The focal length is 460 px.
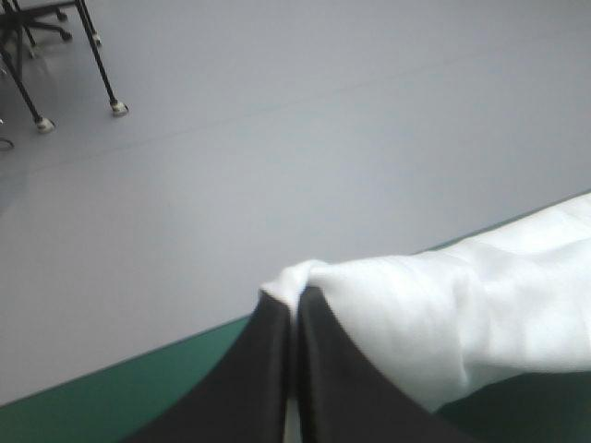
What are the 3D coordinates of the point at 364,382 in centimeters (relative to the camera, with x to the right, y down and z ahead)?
(1.2, 3.0, 7.4)

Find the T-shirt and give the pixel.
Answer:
(442, 313)

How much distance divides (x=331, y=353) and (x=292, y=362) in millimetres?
26

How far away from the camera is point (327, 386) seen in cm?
7.3

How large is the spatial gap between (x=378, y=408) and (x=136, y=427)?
44.7 cm

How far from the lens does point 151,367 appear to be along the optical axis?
48.3 centimetres

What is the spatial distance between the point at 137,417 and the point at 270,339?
428mm

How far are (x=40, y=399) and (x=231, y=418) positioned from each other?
1.641 ft

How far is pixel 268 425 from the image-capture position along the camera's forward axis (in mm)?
63

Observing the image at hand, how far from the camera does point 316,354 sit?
0.273 feet

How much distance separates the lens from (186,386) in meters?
0.466

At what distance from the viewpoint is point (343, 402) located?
0.068 meters

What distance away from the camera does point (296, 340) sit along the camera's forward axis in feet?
0.341

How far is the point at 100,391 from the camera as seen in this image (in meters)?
0.467

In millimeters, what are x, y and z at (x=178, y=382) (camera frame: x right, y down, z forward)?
(-115, 188, 469)
